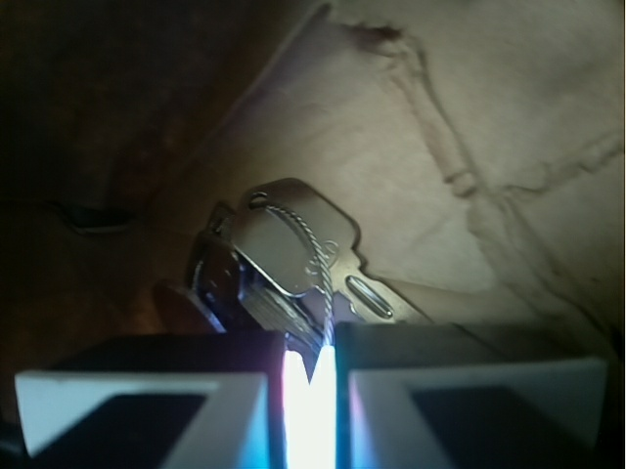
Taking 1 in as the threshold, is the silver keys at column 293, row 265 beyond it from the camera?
Yes.
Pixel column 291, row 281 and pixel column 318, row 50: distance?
The 3D distance between pixel column 291, row 281 and pixel column 318, row 50 comes to 2.4 in.
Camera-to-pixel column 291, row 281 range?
The estimated depth of pixel column 291, row 281 from the camera is 3.2 in.
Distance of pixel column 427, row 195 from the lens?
The picture puts pixel column 427, row 195 at a depth of 2.7 in.
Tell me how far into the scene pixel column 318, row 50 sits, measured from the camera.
The camera sees pixel column 318, row 50 at a depth of 3.2 in.
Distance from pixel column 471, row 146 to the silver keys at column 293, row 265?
distance from the silver keys at column 293, row 265 to pixel column 471, row 146 is roughly 1.9 in
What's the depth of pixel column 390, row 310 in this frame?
Seen from the camera, pixel column 390, row 310 lies at a depth of 2.8 in.
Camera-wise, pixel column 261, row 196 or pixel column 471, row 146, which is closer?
Comparing how far pixel column 261, row 196 and pixel column 471, row 146 are from the camera, the nearer is pixel column 471, row 146.
